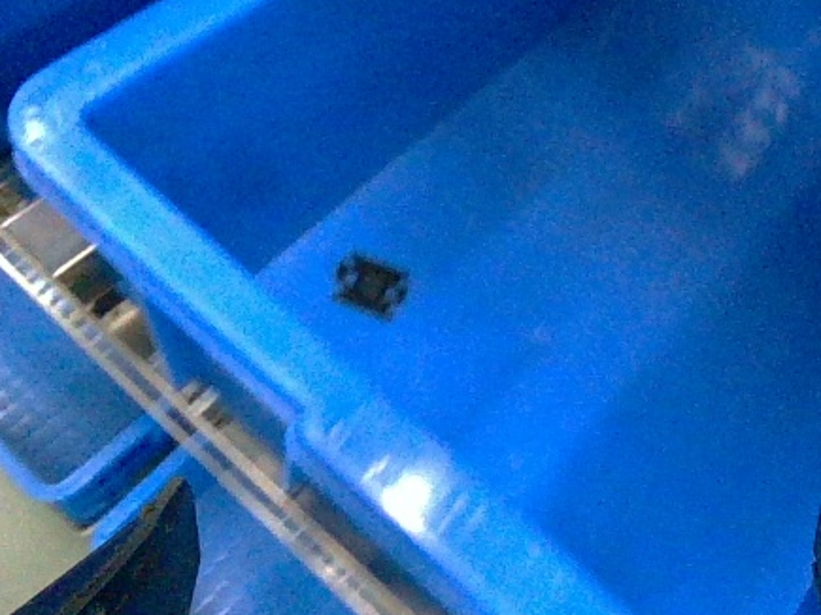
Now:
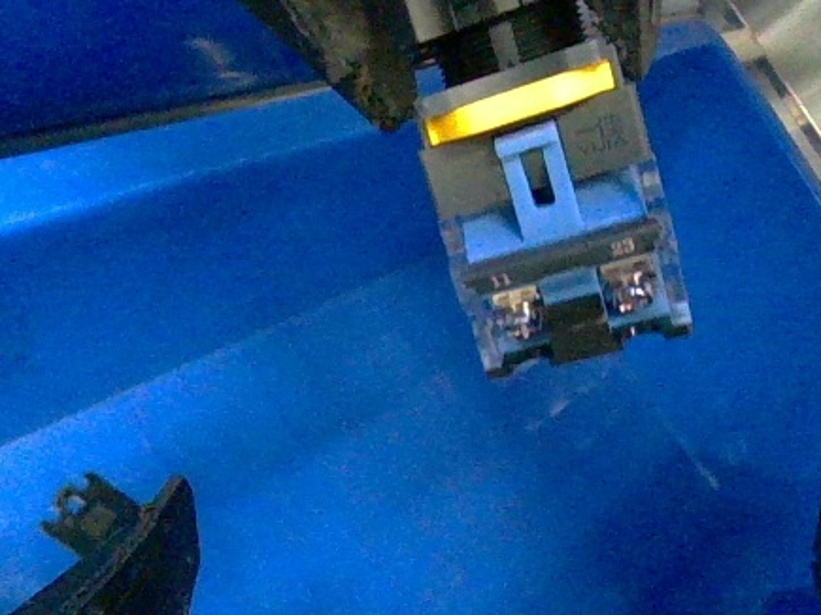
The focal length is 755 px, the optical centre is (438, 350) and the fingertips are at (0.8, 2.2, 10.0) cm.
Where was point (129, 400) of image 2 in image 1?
[361, 196]
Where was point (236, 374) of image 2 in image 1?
[438, 160]
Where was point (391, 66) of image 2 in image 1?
out of view
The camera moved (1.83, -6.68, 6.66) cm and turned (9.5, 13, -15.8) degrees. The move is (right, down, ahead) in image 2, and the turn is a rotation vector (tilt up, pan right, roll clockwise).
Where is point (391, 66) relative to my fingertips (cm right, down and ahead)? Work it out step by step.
Same point in image 1: out of view, so can't triangulate
Estimated depth ~ 11.1 cm
Right of the camera = (x - centre x) * depth / focal length = (391 - 438) * 11.1 / 755 = -0.7 cm
Down from the camera = (y - centre y) * depth / focal length = (66 - 350) * 11.1 / 755 = -4.2 cm
Offset = (right, down, depth) - fingertips = (-0.7, -4.2, 11.1) - (0.8, 2.2, 10.0) = (-1.5, -6.4, 1.1) cm
Would closing now pinch that exact spot? no
